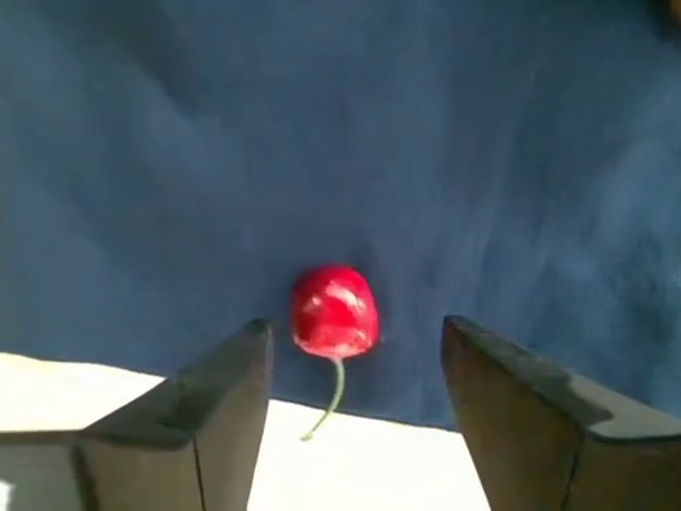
Gripper-to-navy cloth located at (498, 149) alignment offset, please. I need it in centimetres.
Answer:
Move 3.2 centimeters to the right and 4.1 centimeters up to align with the navy cloth.
What does the arm have to do, in the gripper's frame, to bring its fingertips to the red cherry (centimetres)?
Answer:
Move 0.7 centimeters to the left, 0.4 centimeters up and 0.7 centimeters forward.
How far ahead, along the approach direction, is the navy cloth from the gripper fingers (centimetres)?
Answer:
Around 1.5 centimeters forward.
